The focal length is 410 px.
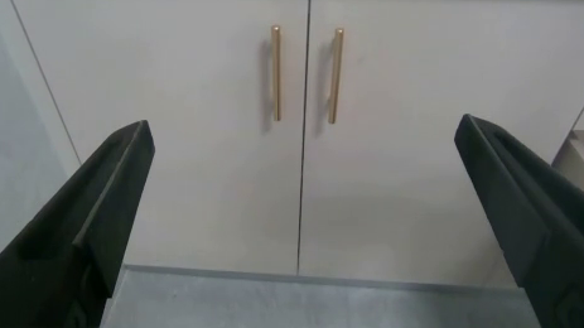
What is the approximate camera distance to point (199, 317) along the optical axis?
3.130 feet

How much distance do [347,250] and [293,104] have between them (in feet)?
1.243

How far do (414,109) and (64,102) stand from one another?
1.781 ft

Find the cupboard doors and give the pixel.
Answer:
(164,120)

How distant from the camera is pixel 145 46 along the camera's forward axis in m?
0.556

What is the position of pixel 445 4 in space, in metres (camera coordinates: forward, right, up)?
(0.501, 0.188, 0.196)

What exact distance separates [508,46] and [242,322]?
77.8 centimetres

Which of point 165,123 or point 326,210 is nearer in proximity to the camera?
point 165,123

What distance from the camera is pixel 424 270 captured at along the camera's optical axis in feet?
2.925

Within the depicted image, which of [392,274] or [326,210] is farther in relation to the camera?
[392,274]

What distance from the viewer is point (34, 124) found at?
63.6 centimetres

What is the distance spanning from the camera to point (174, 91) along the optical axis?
0.605 m

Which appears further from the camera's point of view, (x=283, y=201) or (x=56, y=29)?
(x=283, y=201)

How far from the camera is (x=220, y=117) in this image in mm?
636

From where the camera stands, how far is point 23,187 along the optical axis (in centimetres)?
62.5

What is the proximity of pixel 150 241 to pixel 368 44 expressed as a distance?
1.991 feet

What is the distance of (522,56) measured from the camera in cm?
54.3

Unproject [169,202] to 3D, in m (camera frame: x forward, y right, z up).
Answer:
(0.775, -0.237, -0.075)
